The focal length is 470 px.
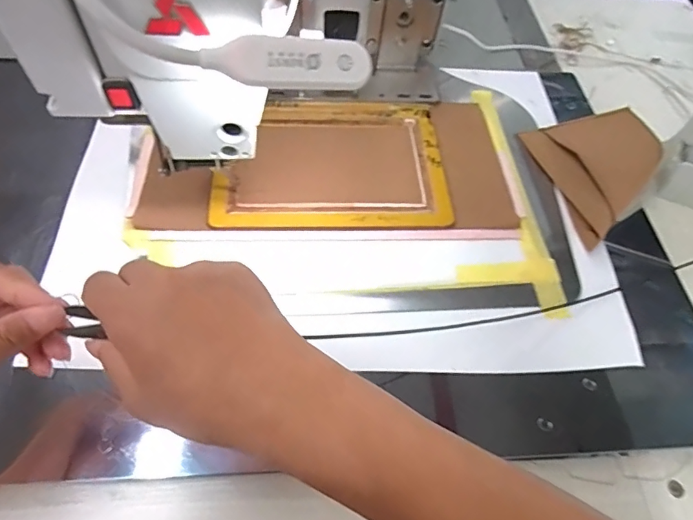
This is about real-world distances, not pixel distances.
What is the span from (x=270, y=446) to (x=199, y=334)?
0.196ft

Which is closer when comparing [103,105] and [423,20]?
[103,105]

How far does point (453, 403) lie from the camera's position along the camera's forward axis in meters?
0.366

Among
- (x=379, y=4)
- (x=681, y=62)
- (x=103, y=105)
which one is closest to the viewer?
(x=103, y=105)

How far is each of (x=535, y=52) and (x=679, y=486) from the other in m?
0.535

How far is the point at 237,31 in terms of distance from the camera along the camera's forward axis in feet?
0.910

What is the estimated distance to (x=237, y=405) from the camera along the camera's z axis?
0.210m

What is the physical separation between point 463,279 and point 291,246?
15.7 centimetres

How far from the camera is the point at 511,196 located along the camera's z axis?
478 mm

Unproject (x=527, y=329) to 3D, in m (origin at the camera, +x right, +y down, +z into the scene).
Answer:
(0.148, 0.057, 0.388)

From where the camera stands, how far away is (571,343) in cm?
39.4

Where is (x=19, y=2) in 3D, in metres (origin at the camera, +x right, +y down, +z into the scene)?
(-0.184, -0.145, 0.267)

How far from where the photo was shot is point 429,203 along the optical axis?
1.522 ft

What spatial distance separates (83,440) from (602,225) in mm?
500

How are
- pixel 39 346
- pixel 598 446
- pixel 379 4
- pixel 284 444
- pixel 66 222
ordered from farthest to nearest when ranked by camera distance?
pixel 379 4 > pixel 66 222 > pixel 598 446 > pixel 39 346 > pixel 284 444

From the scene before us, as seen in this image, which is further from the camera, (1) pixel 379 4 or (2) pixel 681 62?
(2) pixel 681 62

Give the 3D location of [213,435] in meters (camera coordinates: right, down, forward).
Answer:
(-0.060, 0.079, 0.213)

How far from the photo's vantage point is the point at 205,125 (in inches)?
13.48

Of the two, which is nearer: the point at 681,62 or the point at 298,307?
the point at 298,307

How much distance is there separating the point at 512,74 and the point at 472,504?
55.2cm

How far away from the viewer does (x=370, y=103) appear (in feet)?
1.722

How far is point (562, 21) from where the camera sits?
70.4 cm

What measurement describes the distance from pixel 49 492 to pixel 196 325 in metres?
0.207
